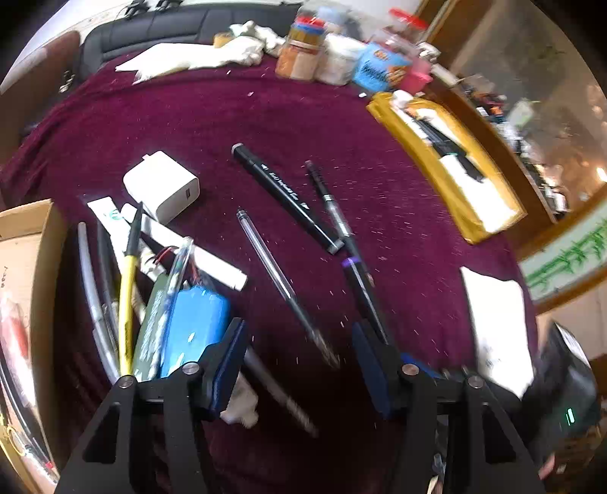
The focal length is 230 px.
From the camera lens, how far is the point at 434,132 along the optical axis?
1.220 ft

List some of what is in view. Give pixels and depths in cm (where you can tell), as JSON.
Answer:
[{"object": "white charger", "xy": [161, 186], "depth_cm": 15.3}, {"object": "yellow pen", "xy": [127, 296], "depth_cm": 12.0}, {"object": "cardboard box", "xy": [22, 246]}, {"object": "black grip", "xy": [301, 313], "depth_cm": 17.2}, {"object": "black marker", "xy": [283, 193], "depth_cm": 19.8}, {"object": "blue battery pack", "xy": [194, 330], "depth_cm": 12.0}]

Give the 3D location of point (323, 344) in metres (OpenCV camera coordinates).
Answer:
(0.018, 0.062, 0.166)

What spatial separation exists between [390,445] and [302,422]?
0.285 feet

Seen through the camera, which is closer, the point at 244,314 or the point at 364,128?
the point at 244,314

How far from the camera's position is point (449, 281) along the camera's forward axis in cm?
23.4

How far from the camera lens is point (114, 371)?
10.6 cm

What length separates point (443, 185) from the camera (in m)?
0.288

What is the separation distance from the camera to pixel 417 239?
9.61 inches

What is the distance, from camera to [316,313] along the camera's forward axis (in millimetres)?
175

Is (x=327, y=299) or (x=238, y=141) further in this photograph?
(x=238, y=141)

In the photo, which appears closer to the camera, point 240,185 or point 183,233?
point 183,233

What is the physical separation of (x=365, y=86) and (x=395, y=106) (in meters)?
0.087

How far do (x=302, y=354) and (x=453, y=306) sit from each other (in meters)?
0.185

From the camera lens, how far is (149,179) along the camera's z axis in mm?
152

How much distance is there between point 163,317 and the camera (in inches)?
4.71

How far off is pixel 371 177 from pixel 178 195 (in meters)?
0.219

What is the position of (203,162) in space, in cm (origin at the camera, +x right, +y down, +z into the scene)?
(-9.8, -10.0, 20.6)
